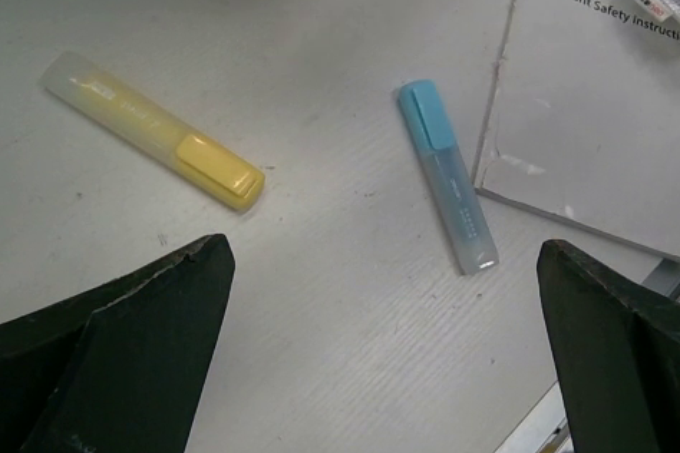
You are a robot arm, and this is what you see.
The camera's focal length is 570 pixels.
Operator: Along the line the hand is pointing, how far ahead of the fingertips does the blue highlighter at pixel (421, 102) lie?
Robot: Roughly 163 mm.
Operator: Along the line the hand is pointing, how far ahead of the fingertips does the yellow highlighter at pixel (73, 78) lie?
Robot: Roughly 135 mm.
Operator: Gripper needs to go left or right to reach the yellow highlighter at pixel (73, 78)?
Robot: Looks like left.
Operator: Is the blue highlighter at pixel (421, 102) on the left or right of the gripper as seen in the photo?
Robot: It's right for the blue highlighter at pixel (421, 102).
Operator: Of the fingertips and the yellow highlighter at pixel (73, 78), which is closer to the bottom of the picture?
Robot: The fingertips are nearer the bottom of the picture than the yellow highlighter at pixel (73, 78).
